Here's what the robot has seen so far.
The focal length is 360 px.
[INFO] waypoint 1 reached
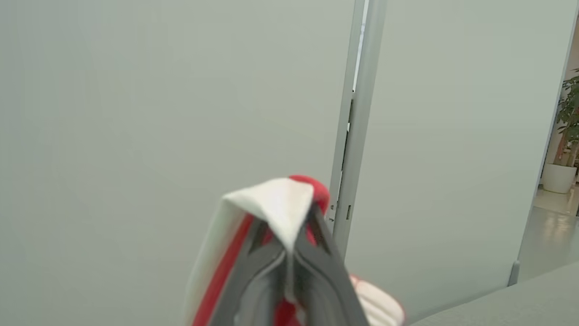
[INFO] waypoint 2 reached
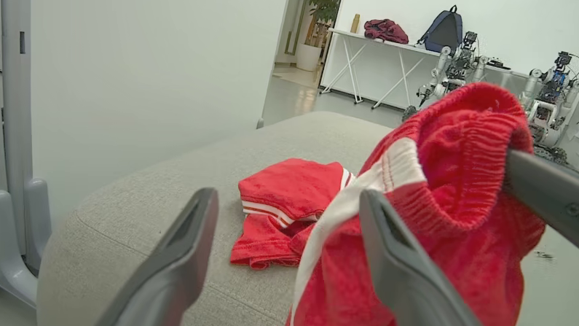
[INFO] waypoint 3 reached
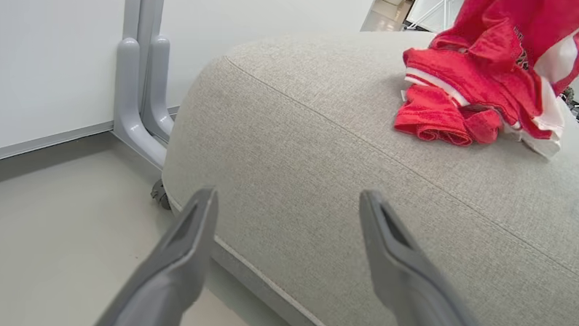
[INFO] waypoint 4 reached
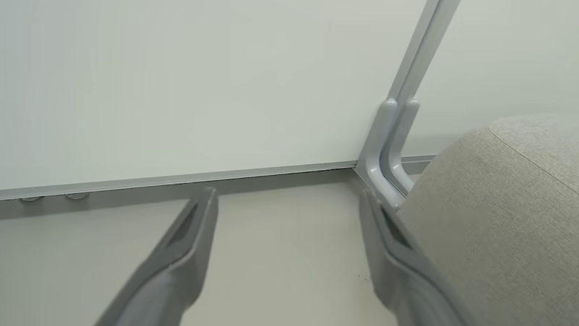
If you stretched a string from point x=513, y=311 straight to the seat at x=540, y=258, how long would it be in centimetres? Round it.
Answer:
8
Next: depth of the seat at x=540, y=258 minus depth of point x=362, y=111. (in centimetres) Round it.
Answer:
-33
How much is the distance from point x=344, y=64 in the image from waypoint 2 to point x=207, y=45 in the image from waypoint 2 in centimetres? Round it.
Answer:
361
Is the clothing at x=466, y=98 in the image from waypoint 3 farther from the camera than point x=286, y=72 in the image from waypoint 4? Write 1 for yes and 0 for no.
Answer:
0
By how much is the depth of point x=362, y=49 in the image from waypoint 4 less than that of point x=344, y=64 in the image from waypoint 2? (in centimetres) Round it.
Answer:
374
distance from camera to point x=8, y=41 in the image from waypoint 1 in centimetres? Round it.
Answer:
42
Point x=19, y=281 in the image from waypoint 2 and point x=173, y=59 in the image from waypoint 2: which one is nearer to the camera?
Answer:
point x=19, y=281 in the image from waypoint 2
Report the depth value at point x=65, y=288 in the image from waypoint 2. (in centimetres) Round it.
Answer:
40
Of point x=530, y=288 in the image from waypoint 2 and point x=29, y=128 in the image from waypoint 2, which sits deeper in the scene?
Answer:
point x=530, y=288 in the image from waypoint 2
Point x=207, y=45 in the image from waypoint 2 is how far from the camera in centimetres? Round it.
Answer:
99
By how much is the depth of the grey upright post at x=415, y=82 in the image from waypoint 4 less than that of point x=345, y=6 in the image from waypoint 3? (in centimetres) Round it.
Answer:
43
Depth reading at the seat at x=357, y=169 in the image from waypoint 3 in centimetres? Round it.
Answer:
35
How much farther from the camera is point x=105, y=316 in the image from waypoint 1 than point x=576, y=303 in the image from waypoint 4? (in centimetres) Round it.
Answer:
18
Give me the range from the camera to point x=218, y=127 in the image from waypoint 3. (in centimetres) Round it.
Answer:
41
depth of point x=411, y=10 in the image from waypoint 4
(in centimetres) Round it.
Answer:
64
